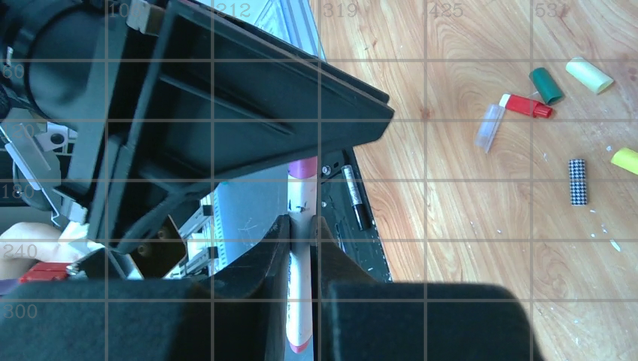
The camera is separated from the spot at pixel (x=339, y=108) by 0.115 metres.
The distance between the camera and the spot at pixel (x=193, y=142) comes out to 0.124 metres.
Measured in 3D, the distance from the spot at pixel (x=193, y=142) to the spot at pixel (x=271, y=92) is 0.036 metres.
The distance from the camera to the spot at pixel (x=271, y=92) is 0.115 metres.
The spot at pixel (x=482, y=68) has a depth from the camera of 0.311 metres.
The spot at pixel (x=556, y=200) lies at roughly 0.260 metres from the camera.
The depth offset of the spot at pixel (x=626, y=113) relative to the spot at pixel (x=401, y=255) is -0.147 metres.
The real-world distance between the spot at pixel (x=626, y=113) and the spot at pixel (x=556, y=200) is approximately 0.076 metres.
